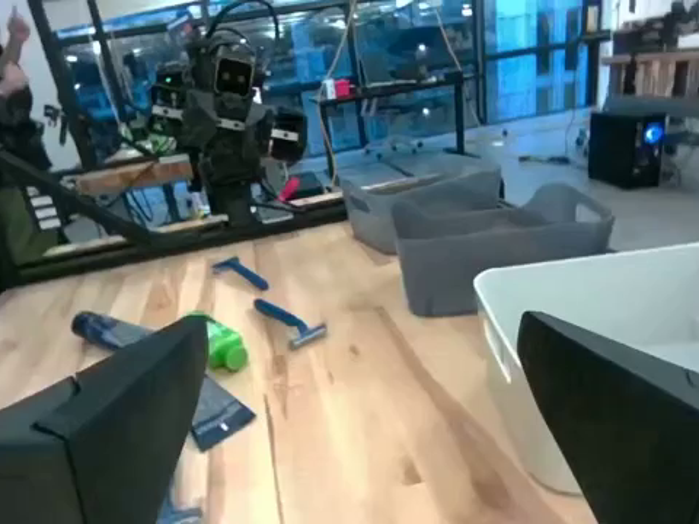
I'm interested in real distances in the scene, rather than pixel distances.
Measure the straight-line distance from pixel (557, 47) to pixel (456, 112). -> Looks like 1109 millimetres.
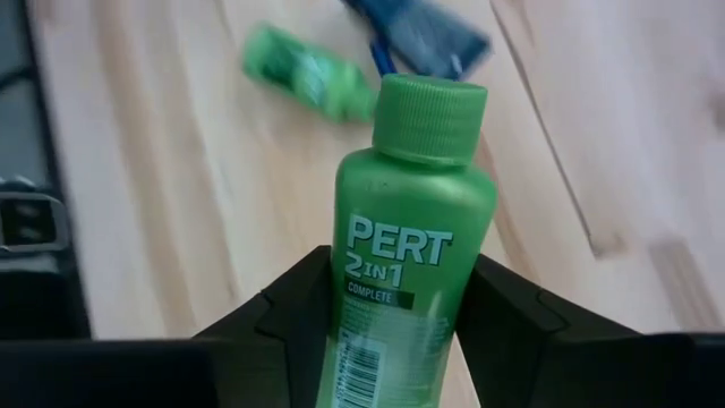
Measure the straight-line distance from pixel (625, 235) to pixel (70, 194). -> Looks like 402 millimetres.
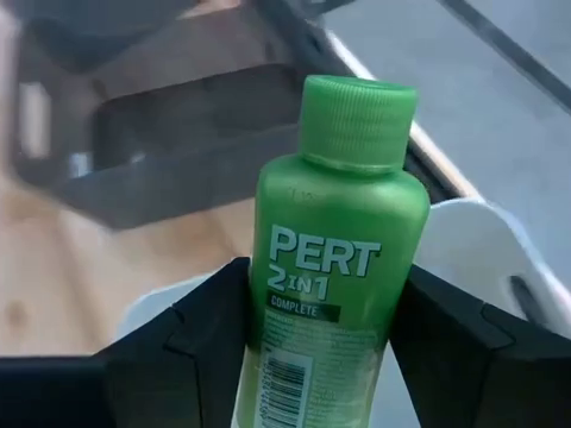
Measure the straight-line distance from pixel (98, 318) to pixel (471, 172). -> Looks like 1051 millimetres.
